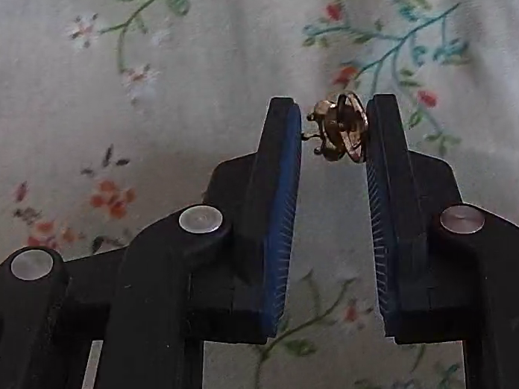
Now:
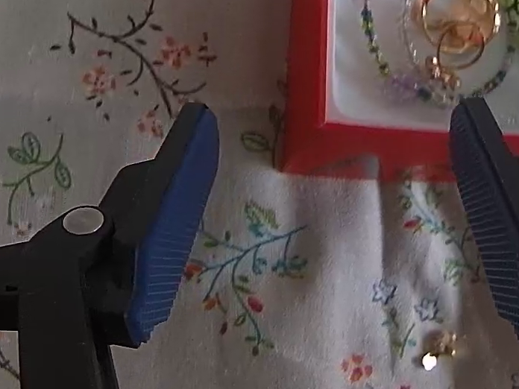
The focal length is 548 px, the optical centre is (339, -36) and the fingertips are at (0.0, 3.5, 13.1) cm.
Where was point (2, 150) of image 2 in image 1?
out of view
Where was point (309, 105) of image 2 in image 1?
out of view
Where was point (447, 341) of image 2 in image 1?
out of view
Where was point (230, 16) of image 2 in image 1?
out of view
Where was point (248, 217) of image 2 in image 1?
[396, 2]
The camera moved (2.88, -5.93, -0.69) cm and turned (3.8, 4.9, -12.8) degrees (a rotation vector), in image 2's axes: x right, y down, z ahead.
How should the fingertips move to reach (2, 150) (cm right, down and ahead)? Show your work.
In image 1: out of view, so can't triangulate
Depth: about 14.4 cm
Right of the camera: about -10.8 cm
Down from the camera: about 6.0 cm
From the fingertips = (right, down, depth) - fingertips = (-10.8, 6.0, 14.4) - (0.0, 3.5, 13.1) = (-10.8, 2.5, 1.3) cm
Between the fingers? no
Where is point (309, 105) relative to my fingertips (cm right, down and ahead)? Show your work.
In image 1: out of view, so can't triangulate
Depth: about 14.5 cm
Right of the camera = (x - centre x) * depth / focal length = (309 - 339) * 14.5 / 548 = -0.8 cm
Down from the camera = (y - centre y) * depth / focal length = (105 - (-36)) * 14.5 / 548 = 3.7 cm
From the fingertips = (right, down, depth) - fingertips = (-0.8, 3.7, 14.5) - (0.0, 3.5, 13.1) = (-0.8, 0.2, 1.4) cm
Between the fingers? maybe
